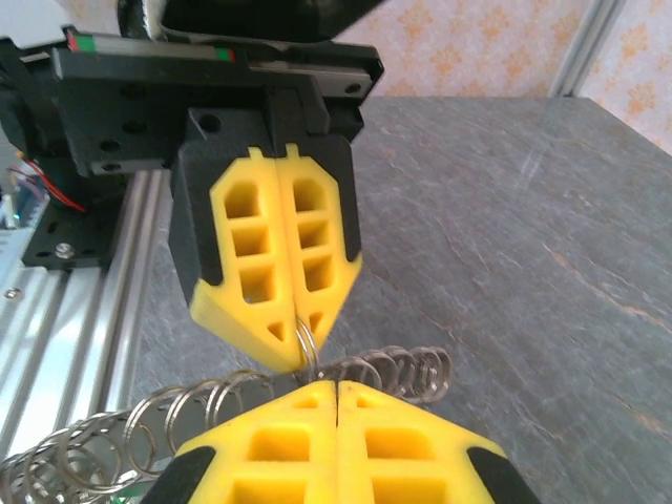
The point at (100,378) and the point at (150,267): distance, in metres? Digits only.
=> 0.105
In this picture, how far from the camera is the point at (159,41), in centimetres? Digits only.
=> 11.2
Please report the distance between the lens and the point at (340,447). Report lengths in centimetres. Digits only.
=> 6.4
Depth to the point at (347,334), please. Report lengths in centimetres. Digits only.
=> 32.8
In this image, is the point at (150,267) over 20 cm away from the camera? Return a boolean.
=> True
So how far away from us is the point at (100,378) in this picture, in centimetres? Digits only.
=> 28.5
